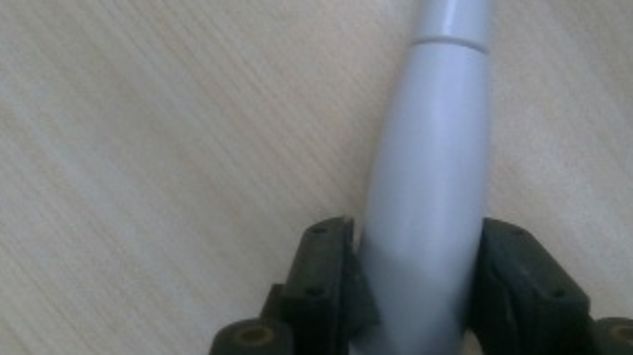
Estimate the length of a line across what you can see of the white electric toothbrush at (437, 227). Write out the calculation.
True size ≈ 2.0 cm
Edges: (365, 217), (478, 233)
Size in pixels = sqrt((478 - 365)^2 + (233 - 217)^2) = 114 px
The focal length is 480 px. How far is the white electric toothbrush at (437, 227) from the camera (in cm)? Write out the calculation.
Distance from the camera = focal length * true size / size in pixels = 480 * 2.0 / 114 = 8.4 cm
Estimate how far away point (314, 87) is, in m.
0.115
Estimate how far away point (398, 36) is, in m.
0.113
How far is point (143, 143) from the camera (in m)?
0.116
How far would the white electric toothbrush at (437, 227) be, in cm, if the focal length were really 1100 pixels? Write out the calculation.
Distance from the camera = focal length * true size / size in pixels = 1100 * 2.0 / 114 = 19.3 cm
